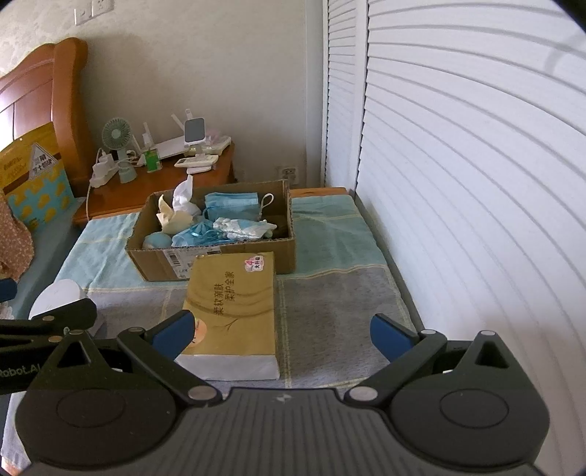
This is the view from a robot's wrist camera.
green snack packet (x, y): Not in view.
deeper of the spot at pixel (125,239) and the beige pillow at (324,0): Can't see any beige pillow.
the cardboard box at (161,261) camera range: 13.1 inches.
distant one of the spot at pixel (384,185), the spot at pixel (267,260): The spot at pixel (384,185).
